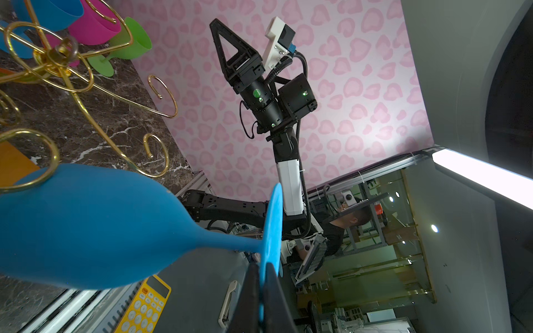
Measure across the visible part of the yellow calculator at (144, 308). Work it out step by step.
Actual span: about 8.1 cm
Edge pixels: (131, 301), (159, 317)
Apparent span = sqrt((159 - 131)^2 + (317 - 301)^2) = 32 px
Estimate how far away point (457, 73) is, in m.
1.795
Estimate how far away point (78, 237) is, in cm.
9.6
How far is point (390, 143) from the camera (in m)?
0.741
